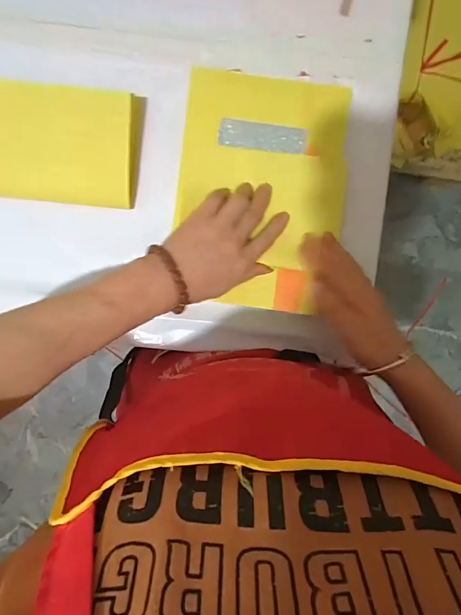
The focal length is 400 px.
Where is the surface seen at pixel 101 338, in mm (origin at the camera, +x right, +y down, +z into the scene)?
(-102, 24, 315)

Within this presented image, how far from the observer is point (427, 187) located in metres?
1.261

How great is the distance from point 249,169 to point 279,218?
0.196 ft

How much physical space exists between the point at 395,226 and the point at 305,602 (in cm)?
131.5

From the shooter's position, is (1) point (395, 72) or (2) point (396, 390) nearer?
(2) point (396, 390)

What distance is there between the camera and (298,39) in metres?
0.412

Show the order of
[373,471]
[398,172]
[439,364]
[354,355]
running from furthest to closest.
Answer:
[439,364]
[398,172]
[354,355]
[373,471]

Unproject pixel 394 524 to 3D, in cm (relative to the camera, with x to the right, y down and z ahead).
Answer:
(7.0, 9.3, 17.1)

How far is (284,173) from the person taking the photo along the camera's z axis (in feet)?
1.327

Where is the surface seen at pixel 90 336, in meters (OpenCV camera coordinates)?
(-0.109, 0.023, 0.310)

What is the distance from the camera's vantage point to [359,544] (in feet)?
0.535

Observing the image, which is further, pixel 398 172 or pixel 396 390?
pixel 398 172

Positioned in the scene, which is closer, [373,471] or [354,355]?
[373,471]

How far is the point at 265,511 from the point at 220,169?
319mm

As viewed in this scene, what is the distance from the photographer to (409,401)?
359 mm

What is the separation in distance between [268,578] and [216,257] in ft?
0.808

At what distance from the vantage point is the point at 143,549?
0.524 feet

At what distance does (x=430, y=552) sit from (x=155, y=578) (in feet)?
0.357

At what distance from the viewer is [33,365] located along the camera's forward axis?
0.949 feet

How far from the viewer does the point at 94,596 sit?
0.148 metres

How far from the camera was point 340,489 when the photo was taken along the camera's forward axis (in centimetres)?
18.5

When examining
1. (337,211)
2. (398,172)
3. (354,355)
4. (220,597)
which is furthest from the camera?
(398,172)

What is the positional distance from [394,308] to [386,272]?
0.412 feet
